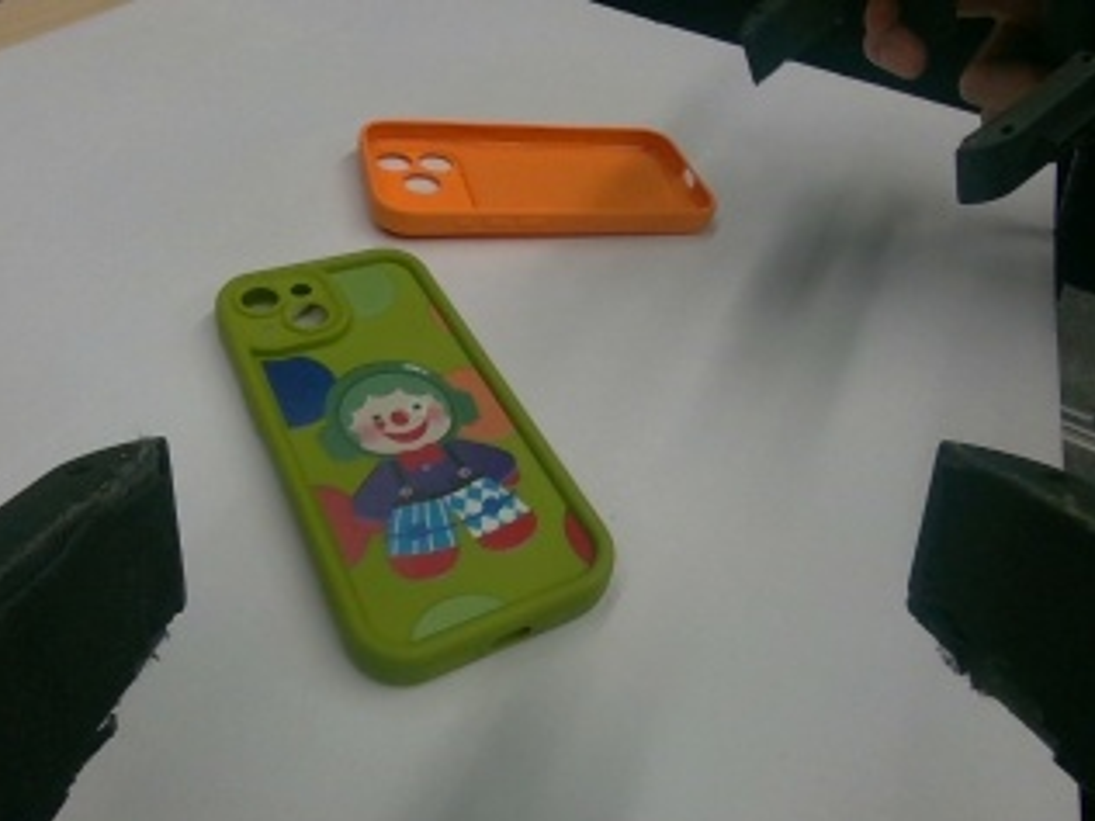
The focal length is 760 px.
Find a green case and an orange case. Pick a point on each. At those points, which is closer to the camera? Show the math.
Green case: pixel (455, 531), depth ≈ 20.1 cm
Orange case: pixel (466, 181), depth ≈ 33.4 cm
Comparison: 20.1 < 33.4
Answer: green case
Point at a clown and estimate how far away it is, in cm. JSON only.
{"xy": [438, 483], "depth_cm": 21.1}
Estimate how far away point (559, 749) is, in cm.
17.8
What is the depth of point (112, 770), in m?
0.163
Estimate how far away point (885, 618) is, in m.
0.214
